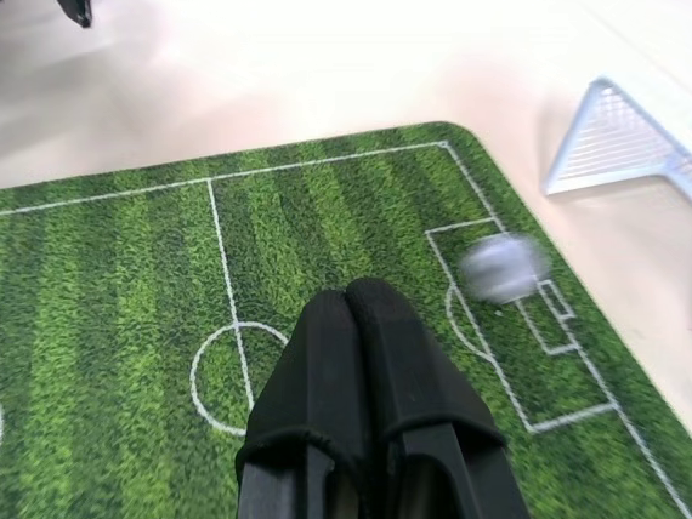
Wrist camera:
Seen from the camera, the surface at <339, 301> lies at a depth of 87 mm.
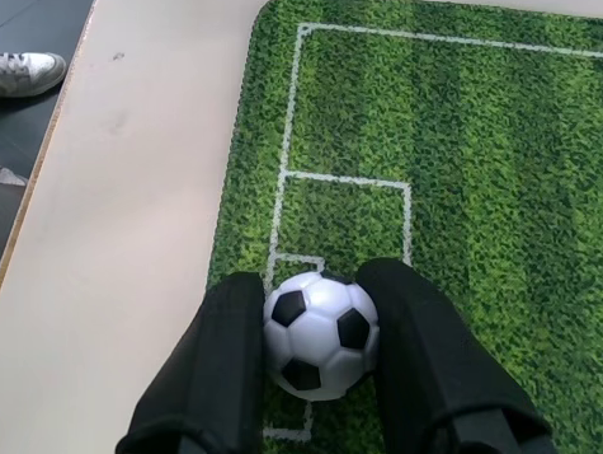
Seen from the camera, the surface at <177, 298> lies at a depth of 110 mm.
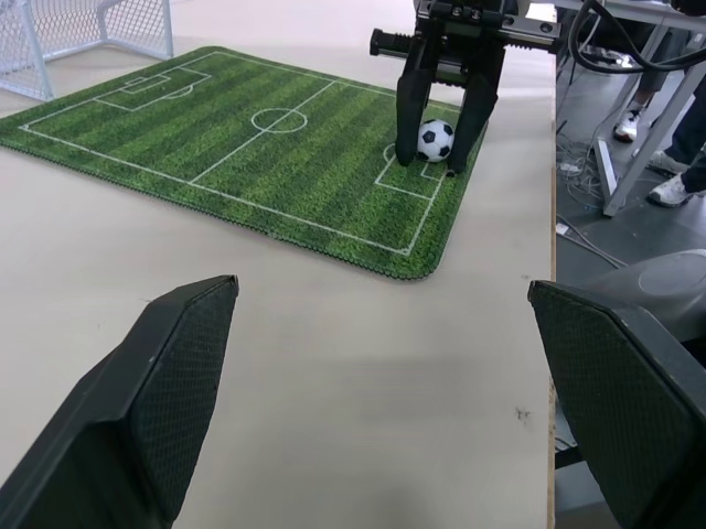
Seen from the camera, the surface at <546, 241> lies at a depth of 198 mm.
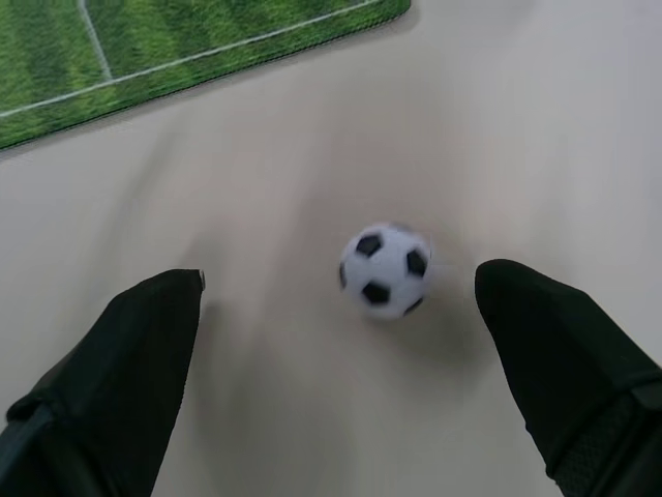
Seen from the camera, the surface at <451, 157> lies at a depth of 131 mm.
